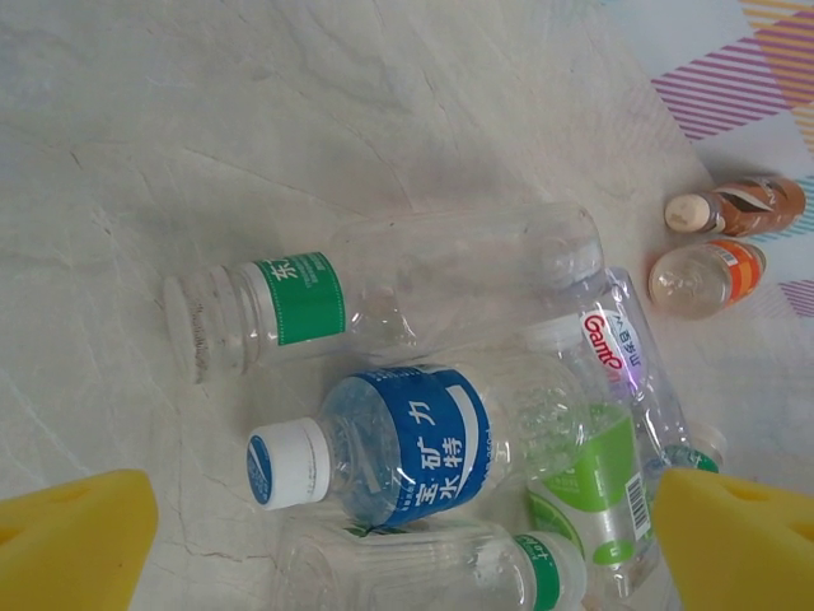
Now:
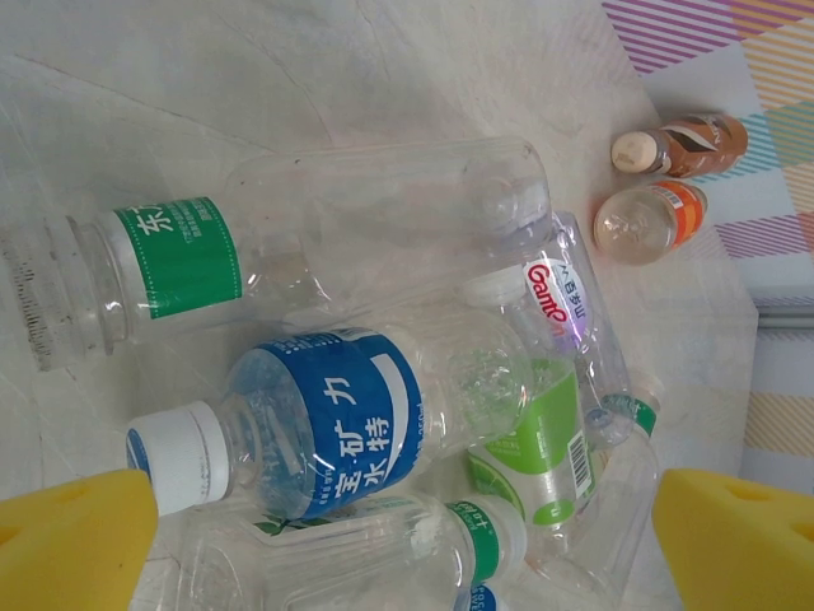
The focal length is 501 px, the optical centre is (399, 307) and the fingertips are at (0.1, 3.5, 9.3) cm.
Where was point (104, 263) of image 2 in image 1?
[248, 301]
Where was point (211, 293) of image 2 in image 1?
[323, 327]
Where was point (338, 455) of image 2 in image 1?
[420, 467]
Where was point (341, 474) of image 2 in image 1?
[421, 484]
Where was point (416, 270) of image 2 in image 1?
[483, 315]
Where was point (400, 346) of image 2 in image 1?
[470, 380]
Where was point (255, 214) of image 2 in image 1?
[358, 266]
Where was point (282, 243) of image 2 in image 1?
[379, 289]
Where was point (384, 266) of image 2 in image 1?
[458, 311]
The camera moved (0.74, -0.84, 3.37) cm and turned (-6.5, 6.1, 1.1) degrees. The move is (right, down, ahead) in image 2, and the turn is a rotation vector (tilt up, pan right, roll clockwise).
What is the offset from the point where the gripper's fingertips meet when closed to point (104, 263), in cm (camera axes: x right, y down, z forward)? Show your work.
Same point in image 1: (248, 301)
Lens distortion: small
With the camera's turn undone = (248, 301) rotated by (6.5, -6.1, -1.1) degrees = (186, 246)
Shift in x = 186 - 104 = 82 px
Pixels from centre = 186 - 399 = -213 px
Depth = (focal length * move right - pixels from centre * move ahead) / shift = (501 * 0.74 - (-213) * 3.37) / 82 = (370.74 - (-717.81)) / 82 = 1088.55 / 82 = 13.3 cm
Right of the camera = (x - centre x) * depth / focal length = (104 - 399) * 13.3 / 501 = -7.8 cm
Down from the camera = (y - centre y) * depth / focal length = (263 - 307) * 13.3 / 501 = -1.2 cm
From the fingertips = (right, down, depth) - fingertips = (-7.8, -1.2, 13.3) - (0.1, 3.5, 9.3) = (-7.9, -4.7, 4.0) cm
Between the fingers? no
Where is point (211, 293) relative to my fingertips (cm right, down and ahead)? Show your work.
Same point in image 1: (323, 327)
Lens distortion: small
With the camera's turn undone = (323, 327) rotated by (6.5, -6.1, -1.1) degrees = (267, 272)
Shift in x = 267 - 211 = 56 px
Pixels from centre = 267 - 399 = -132 px
Depth = (focal length * move right - pixels from centre * move ahead) / shift = (501 * 0.74 - (-132) * 3.37) / 56 = (370.74 - (-444.84)) / 56 = 815.58 / 56 = 14.6 cm
Right of the camera = (x - centre x) * depth / focal length = (211 - 399) * 14.6 / 501 = -5.5 cm
Down from the camera = (y - centre y) * depth / focal length = (293 - 307) * 14.6 / 501 = -0.4 cm
From the fingertips = (right, down, depth) - fingertips = (-5.5, -0.4, 14.6) - (0.1, 3.5, 9.3) = (-5.6, -3.9, 5.3) cm
Between the fingers? no
